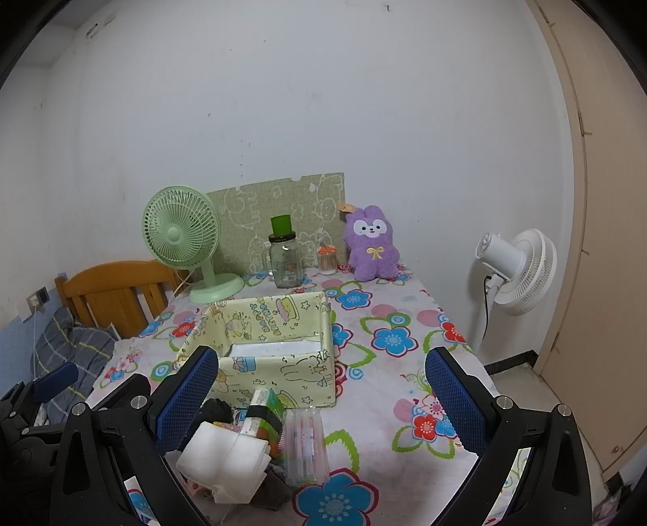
pos of the white floor fan relative to cam, x forward, y right, z up, in cm
(57.0, 60.4, 3.5)
Estimate the offset from the camera to the purple plush bunny in cm, expressed along x forward, y right, z up.
(62.4, 13.4, 4.8)
